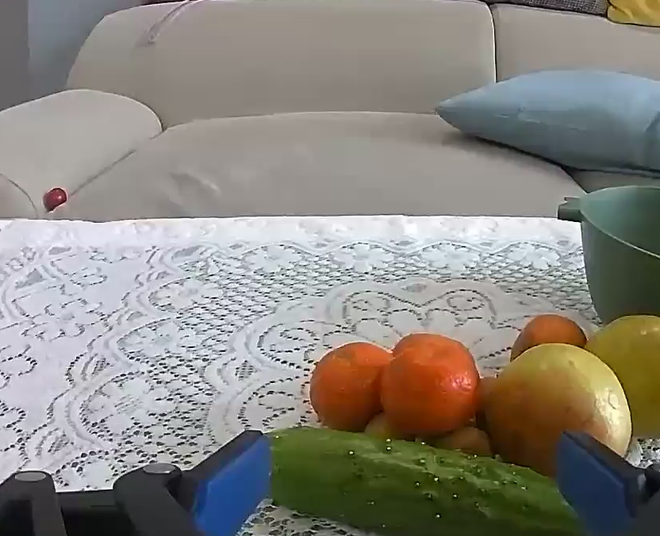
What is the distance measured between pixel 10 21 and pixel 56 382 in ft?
8.87

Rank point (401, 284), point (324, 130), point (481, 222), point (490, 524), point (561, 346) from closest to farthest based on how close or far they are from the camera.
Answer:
point (490, 524)
point (561, 346)
point (401, 284)
point (481, 222)
point (324, 130)

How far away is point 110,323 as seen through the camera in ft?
1.35

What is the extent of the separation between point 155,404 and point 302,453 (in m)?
0.12

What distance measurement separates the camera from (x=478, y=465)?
21.3 centimetres

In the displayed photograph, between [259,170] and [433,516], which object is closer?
[433,516]

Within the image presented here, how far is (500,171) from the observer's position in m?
0.76

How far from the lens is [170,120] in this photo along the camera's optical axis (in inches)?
50.84

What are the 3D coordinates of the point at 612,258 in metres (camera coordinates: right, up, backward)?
(0.163, 0.007, -0.316)

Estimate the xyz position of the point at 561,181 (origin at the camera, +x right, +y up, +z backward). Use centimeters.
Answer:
(31.3, 12.1, -76.2)

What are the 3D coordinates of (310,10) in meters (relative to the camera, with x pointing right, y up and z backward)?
(-0.058, 0.590, -1.273)

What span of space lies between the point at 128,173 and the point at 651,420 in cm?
73.9

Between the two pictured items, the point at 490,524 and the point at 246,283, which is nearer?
the point at 490,524

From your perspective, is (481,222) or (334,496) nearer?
(334,496)

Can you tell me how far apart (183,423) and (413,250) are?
0.28 metres

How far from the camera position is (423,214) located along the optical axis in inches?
25.03

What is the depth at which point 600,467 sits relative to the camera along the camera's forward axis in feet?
0.35

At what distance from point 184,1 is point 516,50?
79.6cm

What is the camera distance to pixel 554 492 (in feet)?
0.66

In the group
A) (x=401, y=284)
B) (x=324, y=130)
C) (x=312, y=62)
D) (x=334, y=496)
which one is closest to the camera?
(x=334, y=496)

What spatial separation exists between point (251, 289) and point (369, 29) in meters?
0.99

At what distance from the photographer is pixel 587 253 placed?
13.69 inches

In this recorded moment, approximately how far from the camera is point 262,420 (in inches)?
12.09
